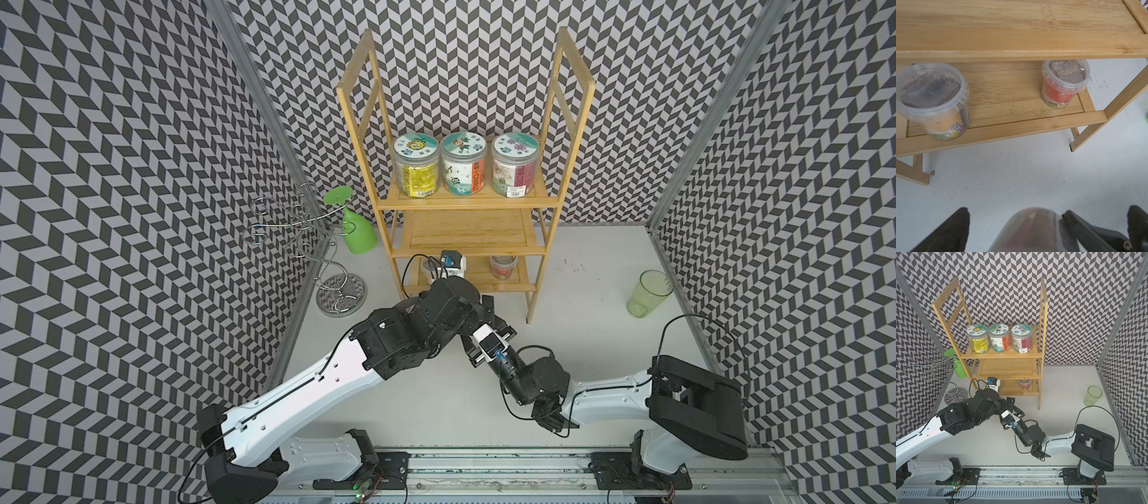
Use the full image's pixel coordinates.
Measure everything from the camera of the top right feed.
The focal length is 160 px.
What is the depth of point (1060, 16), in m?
0.15
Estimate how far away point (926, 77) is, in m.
0.18
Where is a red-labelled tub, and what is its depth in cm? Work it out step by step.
Location: (1064, 81)
Edges: (1042, 84), (1087, 84)
Size in pixels = 1087 − 1042 = 45 px
Physical size ≈ 6.5 cm
Distance = focal length × physical size ÷ size in pixels = 160 × 6.5 ÷ 45 = 23.1 cm
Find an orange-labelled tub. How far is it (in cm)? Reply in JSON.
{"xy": [935, 104], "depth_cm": 16.2}
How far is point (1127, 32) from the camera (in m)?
0.16
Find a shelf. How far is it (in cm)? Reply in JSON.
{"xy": [970, 1], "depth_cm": 12.7}
